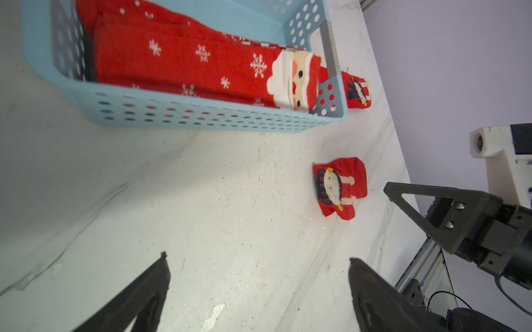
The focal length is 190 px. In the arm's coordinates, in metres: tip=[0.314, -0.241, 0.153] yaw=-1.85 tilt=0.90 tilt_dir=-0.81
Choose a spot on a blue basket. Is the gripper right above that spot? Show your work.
Blue basket: pixel (281, 22)
Spot straight below the gripper: (196, 243)
Error right in the image ~ 0.110 m
Error up in the image ~ 0.337 m
Image right, in the arm's axes = (cos(yaw), sin(yaw)) = (cos(-1.85), sin(-1.85)) = (-0.276, -0.961)
Image up, in the arm's axes = (-sin(yaw), cos(yaw)) = (0.961, -0.276)
Move = error right * image right + error up * image up = 0.110 * (-0.276, -0.961) + 0.337 * (0.961, -0.276) = (0.293, -0.199) m
Goal = tip + move = (0.314, -0.241) + (0.293, -0.199) = (0.607, -0.440) m
Length of the move = sqrt(0.293**2 + (-0.199)**2) = 0.354 m
Lined up (within 0.02 m)? 0.354 >= 0.02, so no
